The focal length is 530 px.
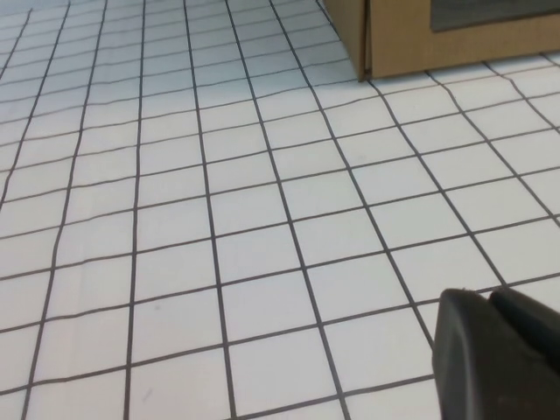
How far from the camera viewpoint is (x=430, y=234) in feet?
0.991

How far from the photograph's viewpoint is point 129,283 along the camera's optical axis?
0.298 metres

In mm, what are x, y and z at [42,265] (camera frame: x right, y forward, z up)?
(-137, 317, -29)

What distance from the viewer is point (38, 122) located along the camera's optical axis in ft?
1.448

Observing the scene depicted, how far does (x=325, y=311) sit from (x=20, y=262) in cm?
18.7

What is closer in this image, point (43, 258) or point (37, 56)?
point (43, 258)

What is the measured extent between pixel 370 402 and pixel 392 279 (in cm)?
7.1

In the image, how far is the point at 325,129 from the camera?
15.33 inches

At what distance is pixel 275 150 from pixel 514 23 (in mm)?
211

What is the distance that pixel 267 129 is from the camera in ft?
1.304

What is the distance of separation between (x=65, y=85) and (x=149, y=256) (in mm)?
254

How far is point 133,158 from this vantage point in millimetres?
388

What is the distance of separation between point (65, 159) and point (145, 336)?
187 millimetres

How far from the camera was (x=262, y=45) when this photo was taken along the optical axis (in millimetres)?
504

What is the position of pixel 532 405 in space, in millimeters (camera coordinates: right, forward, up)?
(35, 72, -25)

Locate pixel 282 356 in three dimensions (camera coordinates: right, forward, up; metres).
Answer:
(0.004, 0.253, -0.067)

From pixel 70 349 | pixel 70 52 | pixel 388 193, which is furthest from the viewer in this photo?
pixel 70 52

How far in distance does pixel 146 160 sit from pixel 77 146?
0.064 m

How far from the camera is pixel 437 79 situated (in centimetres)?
42.3

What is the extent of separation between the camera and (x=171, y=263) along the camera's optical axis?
30.6 centimetres

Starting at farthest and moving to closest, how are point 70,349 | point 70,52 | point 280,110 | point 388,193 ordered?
1. point 70,52
2. point 280,110
3. point 388,193
4. point 70,349

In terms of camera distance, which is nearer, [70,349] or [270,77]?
[70,349]
